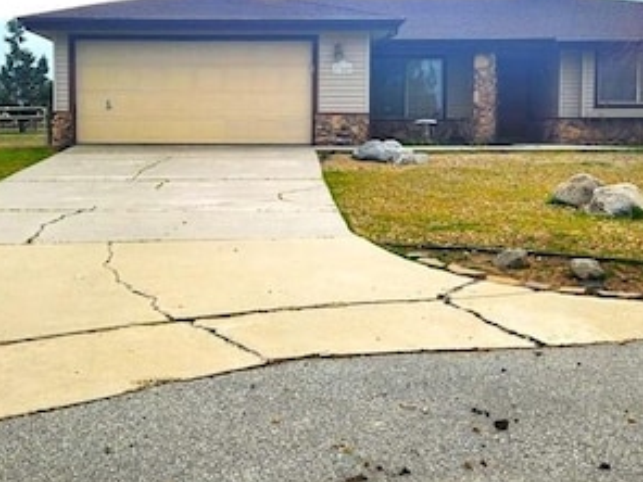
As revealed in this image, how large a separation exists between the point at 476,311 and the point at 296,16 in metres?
11.3

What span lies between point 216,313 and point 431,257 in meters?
1.98

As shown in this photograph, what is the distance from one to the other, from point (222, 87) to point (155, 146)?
5.76 ft

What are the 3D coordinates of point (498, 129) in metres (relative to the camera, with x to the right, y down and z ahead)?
(4.10, -2.68, 18.18)

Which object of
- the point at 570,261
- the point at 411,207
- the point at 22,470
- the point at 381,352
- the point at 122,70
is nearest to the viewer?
the point at 22,470

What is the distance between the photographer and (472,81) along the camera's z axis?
56.4 feet

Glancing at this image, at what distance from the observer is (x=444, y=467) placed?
2483 mm

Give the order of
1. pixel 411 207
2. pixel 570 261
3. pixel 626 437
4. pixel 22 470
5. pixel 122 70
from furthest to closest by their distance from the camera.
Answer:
pixel 122 70 → pixel 411 207 → pixel 570 261 → pixel 626 437 → pixel 22 470

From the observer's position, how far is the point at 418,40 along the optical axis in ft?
55.0

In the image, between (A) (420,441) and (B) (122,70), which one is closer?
(A) (420,441)

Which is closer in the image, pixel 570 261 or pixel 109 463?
pixel 109 463

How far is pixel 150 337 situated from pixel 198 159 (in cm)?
895

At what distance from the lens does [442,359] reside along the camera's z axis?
3.42 m

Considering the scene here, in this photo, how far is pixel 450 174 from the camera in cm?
1068

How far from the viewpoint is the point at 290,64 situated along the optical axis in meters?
14.7

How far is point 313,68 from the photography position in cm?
1470

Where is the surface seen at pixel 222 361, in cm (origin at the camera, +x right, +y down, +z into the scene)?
(-43, 51, 329)

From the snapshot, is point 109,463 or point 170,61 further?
point 170,61

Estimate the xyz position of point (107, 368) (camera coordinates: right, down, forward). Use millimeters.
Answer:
(-906, 531, 3171)

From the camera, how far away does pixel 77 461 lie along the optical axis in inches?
94.4

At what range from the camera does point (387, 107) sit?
17.5 metres

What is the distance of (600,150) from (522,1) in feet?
20.8

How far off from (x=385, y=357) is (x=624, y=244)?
3096 millimetres
